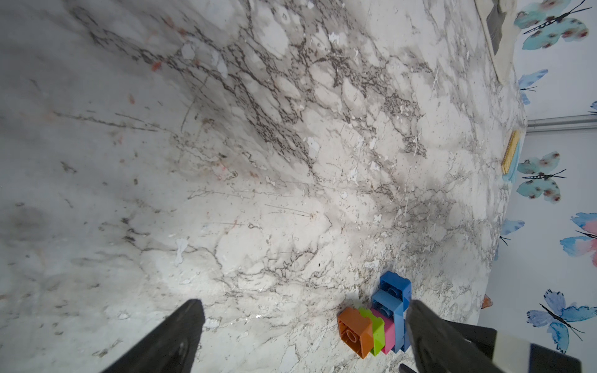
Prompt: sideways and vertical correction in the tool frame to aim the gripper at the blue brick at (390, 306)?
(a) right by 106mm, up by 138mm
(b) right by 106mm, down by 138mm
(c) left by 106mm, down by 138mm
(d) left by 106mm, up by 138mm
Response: (b) right by 106mm, down by 138mm

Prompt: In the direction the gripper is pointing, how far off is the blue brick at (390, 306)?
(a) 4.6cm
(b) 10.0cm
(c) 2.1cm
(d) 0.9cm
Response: (b) 10.0cm

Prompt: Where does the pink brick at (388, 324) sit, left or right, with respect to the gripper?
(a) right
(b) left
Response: (a) right

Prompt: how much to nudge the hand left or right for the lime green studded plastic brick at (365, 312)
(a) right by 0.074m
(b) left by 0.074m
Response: (a) right by 0.074m

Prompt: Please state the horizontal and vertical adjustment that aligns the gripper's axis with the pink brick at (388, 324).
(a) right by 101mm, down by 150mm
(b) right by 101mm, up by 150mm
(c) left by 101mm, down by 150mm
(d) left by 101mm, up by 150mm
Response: (a) right by 101mm, down by 150mm

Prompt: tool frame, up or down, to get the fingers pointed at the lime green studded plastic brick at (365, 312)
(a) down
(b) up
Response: (a) down

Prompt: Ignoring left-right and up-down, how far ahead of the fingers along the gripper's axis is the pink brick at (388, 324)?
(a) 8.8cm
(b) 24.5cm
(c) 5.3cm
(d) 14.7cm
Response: (a) 8.8cm

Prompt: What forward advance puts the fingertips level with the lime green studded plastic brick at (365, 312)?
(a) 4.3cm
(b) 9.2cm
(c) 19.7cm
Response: (b) 9.2cm

